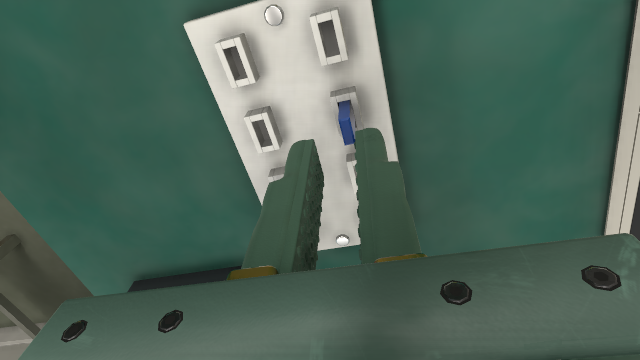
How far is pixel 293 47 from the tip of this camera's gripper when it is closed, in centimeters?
5.6

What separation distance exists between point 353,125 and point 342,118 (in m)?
0.01

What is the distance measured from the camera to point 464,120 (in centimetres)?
18.8

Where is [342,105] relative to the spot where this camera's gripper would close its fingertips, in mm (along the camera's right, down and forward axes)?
(2, -24, 15)

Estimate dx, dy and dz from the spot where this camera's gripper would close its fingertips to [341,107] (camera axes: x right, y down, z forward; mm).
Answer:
(2, -23, 13)

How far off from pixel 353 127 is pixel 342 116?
0.01m

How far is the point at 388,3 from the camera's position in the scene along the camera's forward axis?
160 millimetres

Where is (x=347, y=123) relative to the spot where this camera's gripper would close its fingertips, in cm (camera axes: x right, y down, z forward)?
(0.4, -1.4, 0.2)

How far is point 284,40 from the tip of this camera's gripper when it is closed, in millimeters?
60

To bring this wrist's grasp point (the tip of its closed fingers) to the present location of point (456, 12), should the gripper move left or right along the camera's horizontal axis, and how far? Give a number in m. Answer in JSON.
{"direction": "right", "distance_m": 0.053}

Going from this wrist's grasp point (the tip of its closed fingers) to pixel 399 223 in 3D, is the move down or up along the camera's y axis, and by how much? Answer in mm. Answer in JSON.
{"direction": "down", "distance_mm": 22}

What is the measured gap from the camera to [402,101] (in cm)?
18.4

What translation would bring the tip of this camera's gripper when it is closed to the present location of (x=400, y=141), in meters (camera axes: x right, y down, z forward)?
(0.036, -0.010, 0.045)

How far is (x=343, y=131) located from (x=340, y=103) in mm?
20

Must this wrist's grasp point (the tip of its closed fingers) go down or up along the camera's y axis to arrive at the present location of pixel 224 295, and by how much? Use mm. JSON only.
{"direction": "down", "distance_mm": 33}

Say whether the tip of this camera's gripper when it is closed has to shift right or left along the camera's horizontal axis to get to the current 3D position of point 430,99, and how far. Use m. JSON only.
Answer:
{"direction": "right", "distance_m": 0.049}

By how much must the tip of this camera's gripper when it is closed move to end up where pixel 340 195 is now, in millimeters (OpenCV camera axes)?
(4, 20, 58)

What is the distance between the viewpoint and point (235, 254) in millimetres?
254

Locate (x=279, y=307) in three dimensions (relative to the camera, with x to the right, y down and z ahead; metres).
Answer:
(-0.007, 0.022, 0.062)

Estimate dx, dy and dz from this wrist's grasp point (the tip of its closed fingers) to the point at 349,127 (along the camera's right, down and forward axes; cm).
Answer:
(0.5, -1.2, 0.3)
